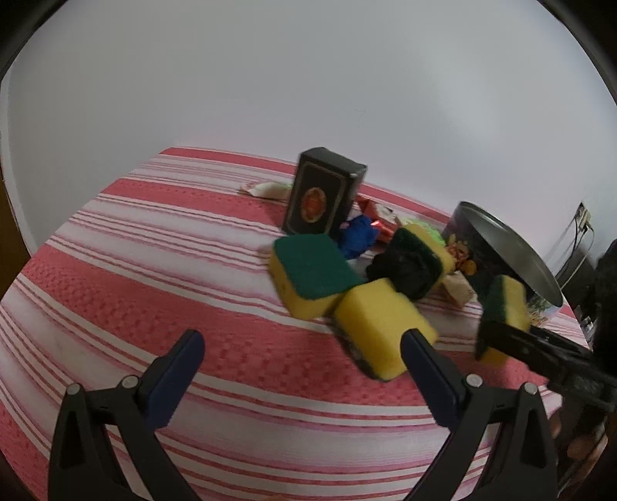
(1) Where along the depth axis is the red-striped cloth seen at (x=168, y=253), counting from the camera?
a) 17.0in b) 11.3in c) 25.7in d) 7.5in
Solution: d
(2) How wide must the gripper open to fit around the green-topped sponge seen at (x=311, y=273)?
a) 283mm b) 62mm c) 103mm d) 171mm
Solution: b
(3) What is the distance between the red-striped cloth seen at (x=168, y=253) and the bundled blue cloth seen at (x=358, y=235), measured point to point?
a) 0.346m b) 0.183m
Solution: b
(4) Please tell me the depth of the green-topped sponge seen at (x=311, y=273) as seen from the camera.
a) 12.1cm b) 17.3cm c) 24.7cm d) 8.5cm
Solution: b
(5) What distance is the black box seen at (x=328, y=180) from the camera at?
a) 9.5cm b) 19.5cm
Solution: b
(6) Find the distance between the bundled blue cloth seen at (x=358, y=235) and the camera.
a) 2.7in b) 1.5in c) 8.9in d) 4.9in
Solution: c
